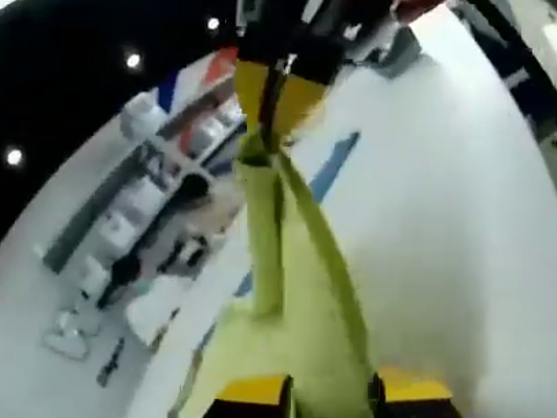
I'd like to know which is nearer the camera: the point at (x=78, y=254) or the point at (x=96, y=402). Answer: Of the point at (x=78, y=254) and the point at (x=96, y=402), nearest the camera position is the point at (x=96, y=402).
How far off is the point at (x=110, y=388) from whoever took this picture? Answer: The camera sees the point at (x=110, y=388) at a depth of 1.95 m.
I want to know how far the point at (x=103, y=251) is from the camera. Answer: The camera depth at the point at (x=103, y=251) is 2.46 m.
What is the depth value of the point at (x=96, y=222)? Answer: The point at (x=96, y=222) has a depth from the camera of 2.53 m.
